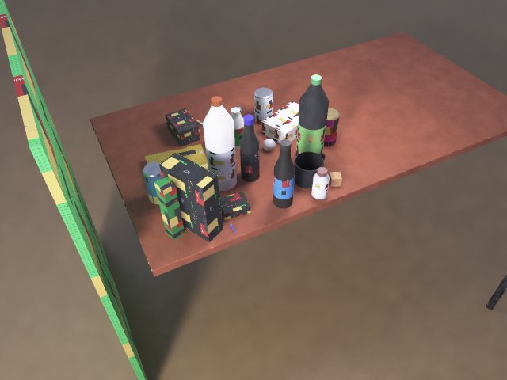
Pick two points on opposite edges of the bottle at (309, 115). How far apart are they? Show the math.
Actual size: about 8.3 cm
Edges: (299, 115), (327, 117)
Size in pixels = sqrt((327 - 299)^2 + (117 - 115)^2) = 28 px
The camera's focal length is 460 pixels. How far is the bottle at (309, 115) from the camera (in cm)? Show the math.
Depth = focal length * actual size / size in pixels = 460 * 8.3 / 28 = 136.4 cm
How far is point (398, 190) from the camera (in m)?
2.372
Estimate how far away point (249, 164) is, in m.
1.405
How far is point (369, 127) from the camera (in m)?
1.650
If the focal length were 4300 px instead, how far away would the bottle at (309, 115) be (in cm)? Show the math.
Depth = focal length * actual size / size in pixels = 4300 * 8.3 / 28 = 1274.6 cm
